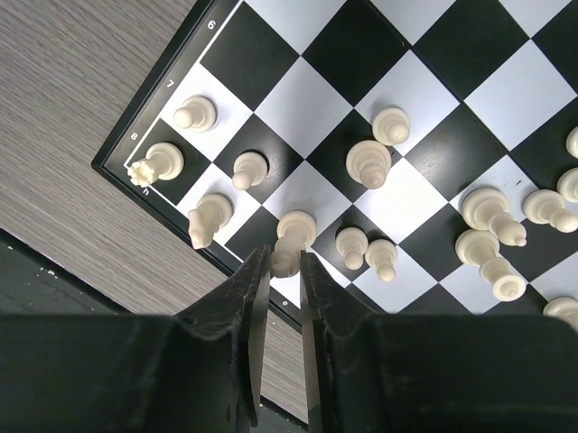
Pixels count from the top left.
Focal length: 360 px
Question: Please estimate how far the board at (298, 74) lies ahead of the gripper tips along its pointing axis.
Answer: 61 mm

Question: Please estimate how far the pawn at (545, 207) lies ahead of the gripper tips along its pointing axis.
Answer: 19 mm

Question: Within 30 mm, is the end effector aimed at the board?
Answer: no

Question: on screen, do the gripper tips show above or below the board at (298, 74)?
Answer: below

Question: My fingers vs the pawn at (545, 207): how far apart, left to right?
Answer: right by 113 mm

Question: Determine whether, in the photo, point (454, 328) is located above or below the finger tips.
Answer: below

